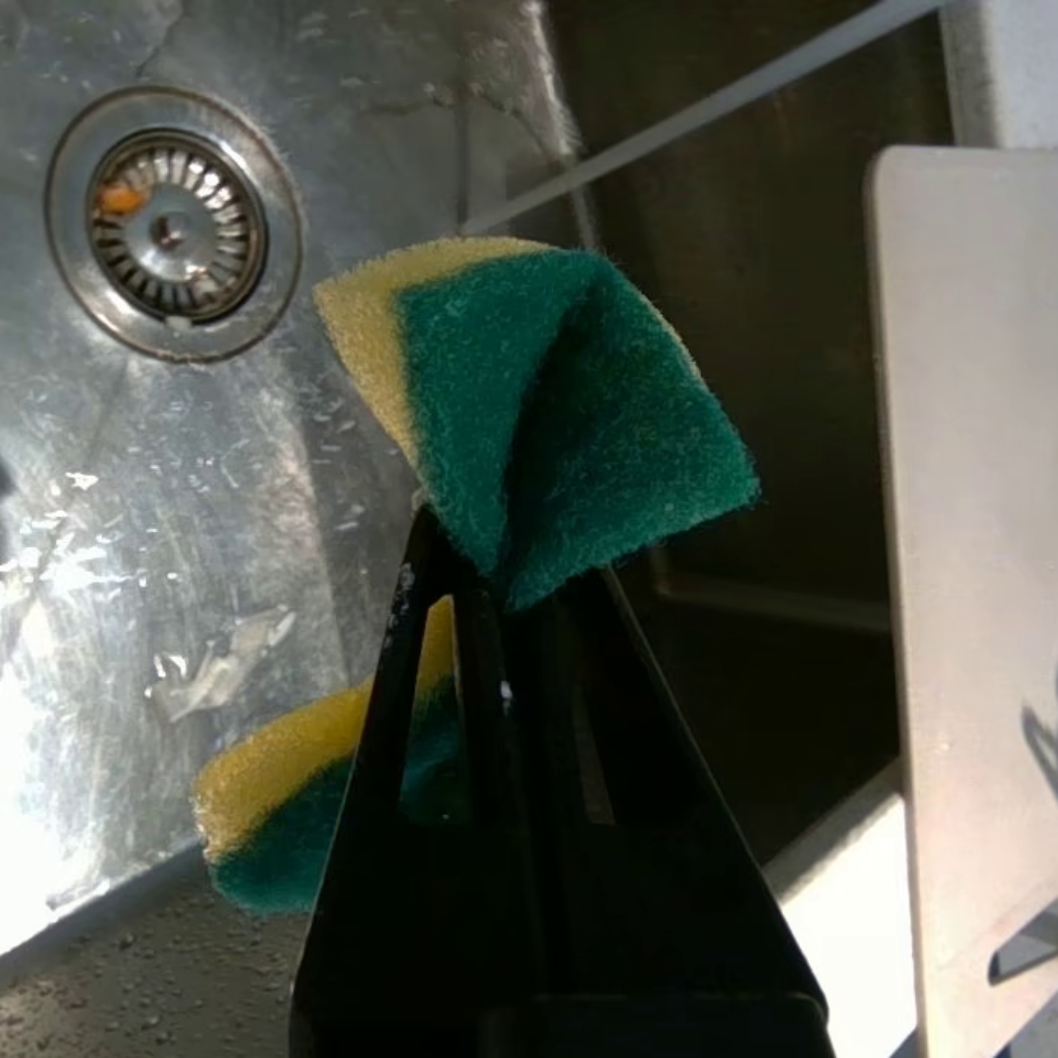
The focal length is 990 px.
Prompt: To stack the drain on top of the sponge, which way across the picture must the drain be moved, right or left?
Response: right

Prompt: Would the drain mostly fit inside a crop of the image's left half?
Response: yes

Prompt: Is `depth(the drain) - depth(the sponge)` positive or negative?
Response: positive

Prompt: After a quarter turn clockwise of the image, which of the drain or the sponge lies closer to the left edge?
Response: the sponge

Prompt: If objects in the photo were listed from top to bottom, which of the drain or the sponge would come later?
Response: the sponge

